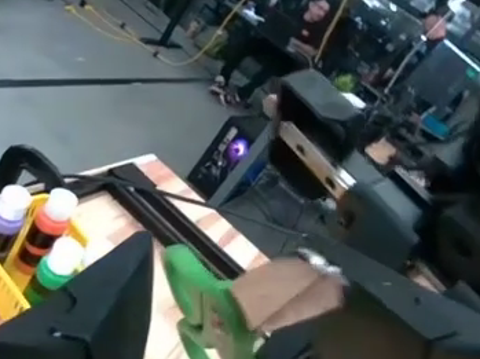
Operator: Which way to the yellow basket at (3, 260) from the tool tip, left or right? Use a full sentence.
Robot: From the hand's current position, the yellow basket at (3, 260) is to the left.
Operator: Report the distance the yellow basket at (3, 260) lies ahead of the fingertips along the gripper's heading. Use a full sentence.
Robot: Along the gripper's pointing direction, the yellow basket at (3, 260) lies ahead of the fingertips by 11.3 in.
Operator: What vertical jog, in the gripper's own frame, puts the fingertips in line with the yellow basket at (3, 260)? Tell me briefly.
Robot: You'd move 6.9 in down.
